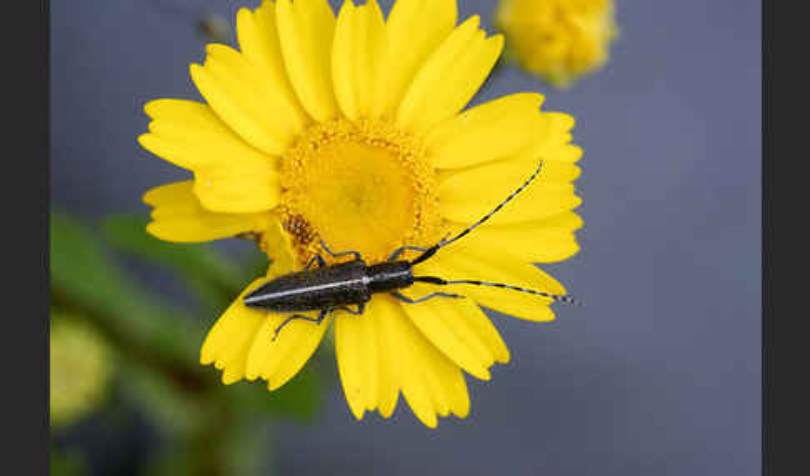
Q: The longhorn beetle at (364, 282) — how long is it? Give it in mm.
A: 23 millimeters.
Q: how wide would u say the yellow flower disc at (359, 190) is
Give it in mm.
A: 11 millimeters.
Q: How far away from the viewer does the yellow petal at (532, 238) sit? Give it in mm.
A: 76 millimeters.
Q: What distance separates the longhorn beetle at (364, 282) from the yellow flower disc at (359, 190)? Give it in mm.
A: 7 millimeters.
